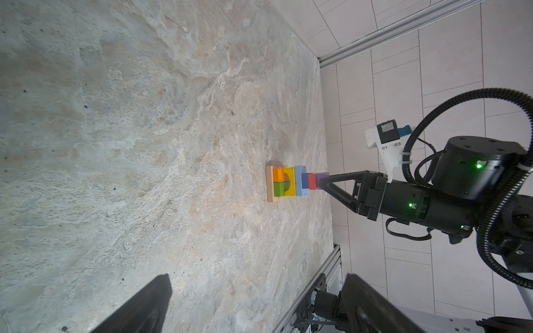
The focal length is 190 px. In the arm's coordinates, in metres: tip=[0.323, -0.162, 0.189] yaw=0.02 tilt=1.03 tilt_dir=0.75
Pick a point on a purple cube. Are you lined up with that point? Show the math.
Purple cube: at (319, 178)
Spot straight below the gripper: (126, 244)
Gap right in the picture ~ 0.288 m
Gap up in the picture ~ 0.089 m
Picture right, in the arm's axes = (cos(yaw), sin(yaw)) = (cos(0.02), sin(0.02)) = (1.000, 0.020)
Picture up, in the arm's axes = (-sin(yaw), cos(yaw)) = (-0.020, 1.000)
Move = gap right * picture right + gap up * picture up = 0.288 * (1.000, 0.020) + 0.089 * (-0.020, 1.000) = (0.286, 0.095) m
New position = tip + move = (0.323, -0.162) + (0.286, 0.095) = (0.609, -0.067) m
Distance to move = sqrt(0.286**2 + 0.095**2) = 0.301 m
Lined up (within 0.02 m)? 0.301 >= 0.02, so no
